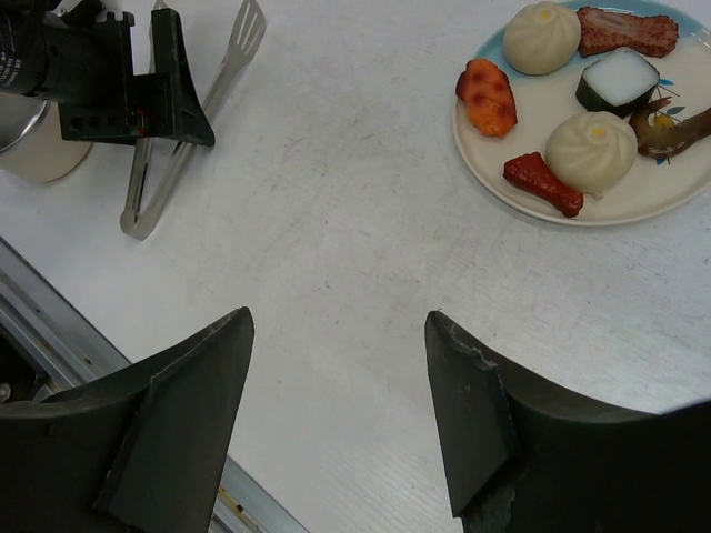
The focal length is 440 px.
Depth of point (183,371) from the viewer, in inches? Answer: 3.7 inches
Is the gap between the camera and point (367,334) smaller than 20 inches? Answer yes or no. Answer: Yes
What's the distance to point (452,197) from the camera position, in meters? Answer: 0.358 meters
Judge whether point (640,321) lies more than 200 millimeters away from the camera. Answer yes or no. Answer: Yes
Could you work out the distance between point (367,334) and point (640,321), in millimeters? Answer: 193 millimeters
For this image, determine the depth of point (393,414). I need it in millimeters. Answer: 320 millimeters
